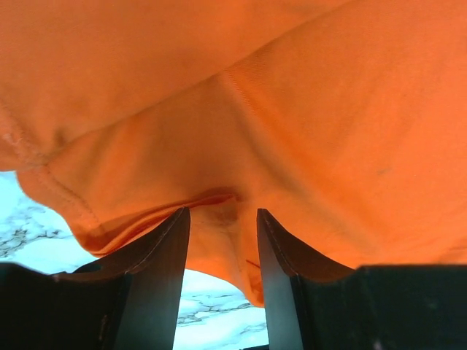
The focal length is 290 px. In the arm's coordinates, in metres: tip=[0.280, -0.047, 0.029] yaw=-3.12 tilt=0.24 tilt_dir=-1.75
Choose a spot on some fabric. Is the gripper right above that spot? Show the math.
Fabric: pixel (315, 112)
Going straight down, the gripper lands at: (222, 201)
Gap right in the picture ≈ 0.044 m
Gap up in the picture ≈ 0.050 m
Picture right, in the arm's axes = (cos(yaw), sin(yaw)) = (cos(-3.12), sin(-3.12)) = (-1.000, -0.022)
Picture up, in the arm's axes = (-sin(yaw), cos(yaw)) = (0.022, -1.000)
Move = gap right × picture right + gap up × picture up = 0.044 × (-1.000, -0.022) + 0.050 × (0.022, -1.000) = (-0.043, -0.051) m
New position = tip + move = (0.280, -0.047) + (-0.043, -0.051) = (0.237, -0.098) m
Length of the move = √((-0.043)² + (-0.051)²) = 0.067 m
Lined up (within 0.02 m)? 0.067 ≥ 0.02, so no
